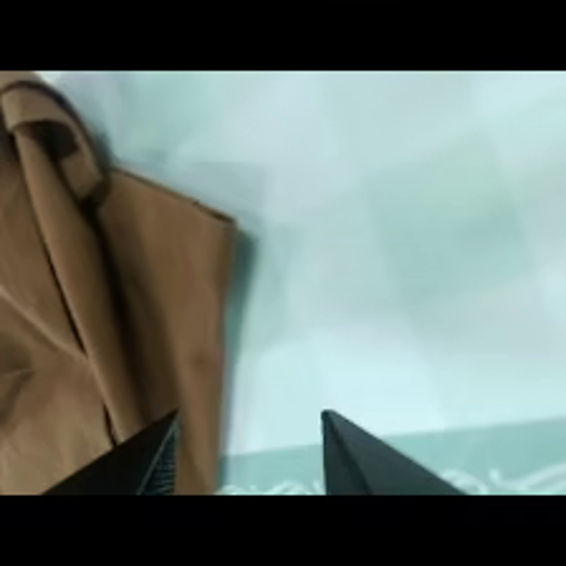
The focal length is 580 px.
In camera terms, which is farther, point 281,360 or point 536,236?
point 281,360

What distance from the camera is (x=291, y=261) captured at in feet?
0.682

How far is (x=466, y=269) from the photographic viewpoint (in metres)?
0.172

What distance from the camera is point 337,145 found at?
183mm

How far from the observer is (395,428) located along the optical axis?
0.677 feet

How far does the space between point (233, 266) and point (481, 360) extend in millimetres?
96

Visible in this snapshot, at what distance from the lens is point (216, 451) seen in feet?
0.863

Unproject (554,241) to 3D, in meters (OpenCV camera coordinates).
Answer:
(0.082, -0.020, 0.155)

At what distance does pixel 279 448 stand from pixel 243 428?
19mm

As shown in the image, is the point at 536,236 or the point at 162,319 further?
the point at 162,319

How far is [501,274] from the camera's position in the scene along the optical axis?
16.6 centimetres

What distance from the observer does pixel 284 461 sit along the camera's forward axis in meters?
0.246

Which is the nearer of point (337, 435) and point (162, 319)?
point (337, 435)

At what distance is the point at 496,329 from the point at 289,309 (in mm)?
73

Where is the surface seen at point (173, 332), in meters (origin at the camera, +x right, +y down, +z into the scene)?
(-0.031, 0.008, 0.250)

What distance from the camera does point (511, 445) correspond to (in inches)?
7.20

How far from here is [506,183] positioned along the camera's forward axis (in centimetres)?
15.7

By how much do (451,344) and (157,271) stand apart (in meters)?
0.121

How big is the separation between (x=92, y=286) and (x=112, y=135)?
0.210 ft

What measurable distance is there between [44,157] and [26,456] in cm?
18.5

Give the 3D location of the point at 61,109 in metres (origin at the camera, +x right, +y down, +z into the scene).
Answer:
(-0.074, -0.082, 0.233)
